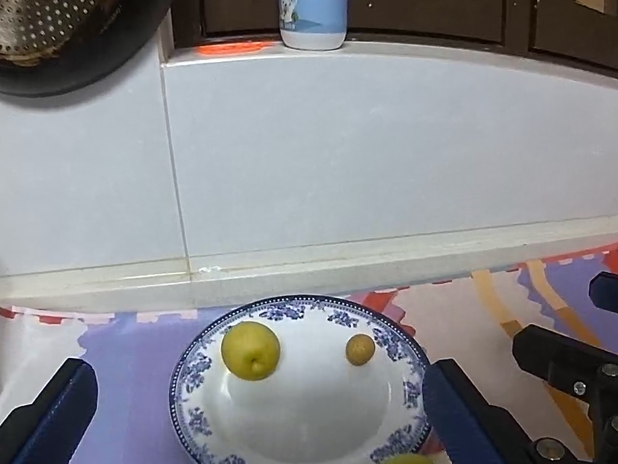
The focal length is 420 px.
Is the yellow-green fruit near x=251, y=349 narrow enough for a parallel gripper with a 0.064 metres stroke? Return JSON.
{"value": true}
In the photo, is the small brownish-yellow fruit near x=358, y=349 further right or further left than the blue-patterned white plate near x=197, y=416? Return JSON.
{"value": "right"}
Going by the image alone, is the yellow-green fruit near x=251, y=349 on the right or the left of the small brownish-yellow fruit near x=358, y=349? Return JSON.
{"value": "left"}
